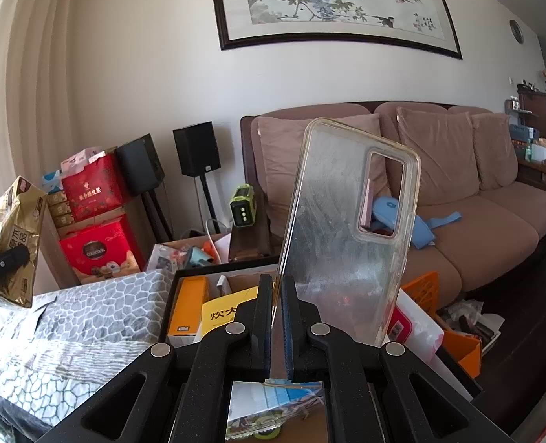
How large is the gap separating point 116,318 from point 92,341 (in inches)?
2.80

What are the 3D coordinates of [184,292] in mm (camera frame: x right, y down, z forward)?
(-127, 103, 322)

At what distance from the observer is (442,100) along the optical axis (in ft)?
3.825

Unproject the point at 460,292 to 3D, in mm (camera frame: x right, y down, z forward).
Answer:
(624, 238, 600)

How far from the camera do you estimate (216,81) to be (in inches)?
40.76

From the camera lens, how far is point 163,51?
92.2 centimetres

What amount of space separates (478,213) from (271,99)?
3.743ft

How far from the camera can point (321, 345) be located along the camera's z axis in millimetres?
71

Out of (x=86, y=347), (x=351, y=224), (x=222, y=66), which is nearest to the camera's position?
(x=351, y=224)

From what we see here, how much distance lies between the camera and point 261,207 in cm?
79.6

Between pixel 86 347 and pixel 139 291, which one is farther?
pixel 139 291

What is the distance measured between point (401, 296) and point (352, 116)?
95.5cm

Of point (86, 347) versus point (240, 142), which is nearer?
point (86, 347)

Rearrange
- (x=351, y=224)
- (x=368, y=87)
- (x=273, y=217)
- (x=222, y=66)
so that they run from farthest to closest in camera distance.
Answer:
(x=368, y=87)
(x=222, y=66)
(x=273, y=217)
(x=351, y=224)

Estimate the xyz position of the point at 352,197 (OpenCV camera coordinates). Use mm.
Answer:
(41, -12, 121)

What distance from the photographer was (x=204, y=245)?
90.1cm

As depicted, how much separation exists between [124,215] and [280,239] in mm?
610

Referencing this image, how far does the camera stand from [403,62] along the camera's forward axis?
1.070 meters

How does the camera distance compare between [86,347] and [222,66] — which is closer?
[86,347]

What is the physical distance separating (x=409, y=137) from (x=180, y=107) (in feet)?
3.727

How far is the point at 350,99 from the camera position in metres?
1.136

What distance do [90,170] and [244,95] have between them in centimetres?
79.1

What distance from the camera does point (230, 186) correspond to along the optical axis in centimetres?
123.8
